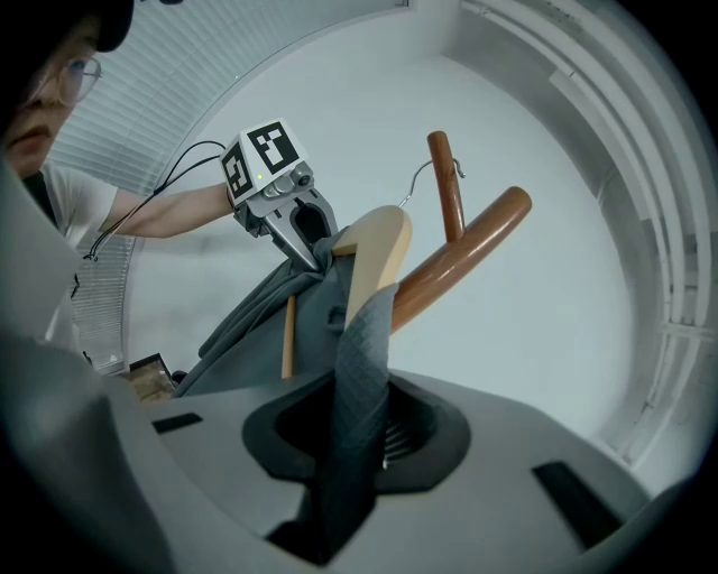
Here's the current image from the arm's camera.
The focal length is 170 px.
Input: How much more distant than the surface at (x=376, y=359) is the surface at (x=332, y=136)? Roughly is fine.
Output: 28 centimeters.
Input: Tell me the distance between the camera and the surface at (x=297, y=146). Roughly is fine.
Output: 15 centimeters.
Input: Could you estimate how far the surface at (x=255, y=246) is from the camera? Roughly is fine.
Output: 37 centimeters.
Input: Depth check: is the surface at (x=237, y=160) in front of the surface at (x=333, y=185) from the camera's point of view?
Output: Yes.
